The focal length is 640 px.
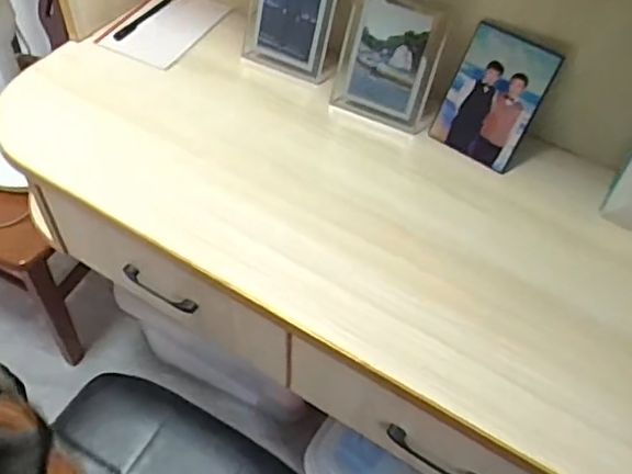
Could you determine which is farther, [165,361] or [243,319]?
[165,361]

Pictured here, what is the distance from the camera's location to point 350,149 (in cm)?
95.9

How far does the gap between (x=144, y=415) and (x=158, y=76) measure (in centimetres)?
56.5

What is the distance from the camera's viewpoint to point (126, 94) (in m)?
1.029

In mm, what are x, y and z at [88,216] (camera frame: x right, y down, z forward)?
(-334, -30, 937)

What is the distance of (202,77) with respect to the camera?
1.062 metres

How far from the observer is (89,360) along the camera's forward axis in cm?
159.3

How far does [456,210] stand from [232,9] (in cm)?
57.6

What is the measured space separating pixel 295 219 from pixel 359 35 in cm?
30.9

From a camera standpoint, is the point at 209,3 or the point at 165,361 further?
the point at 165,361

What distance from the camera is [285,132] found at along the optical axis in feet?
3.301

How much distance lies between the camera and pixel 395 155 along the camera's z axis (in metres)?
0.948

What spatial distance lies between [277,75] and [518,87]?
384 millimetres

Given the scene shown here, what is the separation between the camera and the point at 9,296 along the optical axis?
1.677 metres

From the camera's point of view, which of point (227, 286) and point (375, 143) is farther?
point (375, 143)

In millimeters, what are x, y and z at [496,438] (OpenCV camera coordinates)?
(193, 215, 681)

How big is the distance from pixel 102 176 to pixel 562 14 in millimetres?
665

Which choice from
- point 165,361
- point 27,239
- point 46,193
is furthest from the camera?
point 165,361

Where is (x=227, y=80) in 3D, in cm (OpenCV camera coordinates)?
(-14.7, -26.1, 106.3)

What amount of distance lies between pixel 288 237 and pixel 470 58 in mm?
379

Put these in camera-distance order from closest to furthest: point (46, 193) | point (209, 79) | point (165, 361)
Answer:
point (46, 193), point (209, 79), point (165, 361)

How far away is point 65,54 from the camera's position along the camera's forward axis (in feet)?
3.507

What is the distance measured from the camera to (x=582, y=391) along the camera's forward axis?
2.343 ft
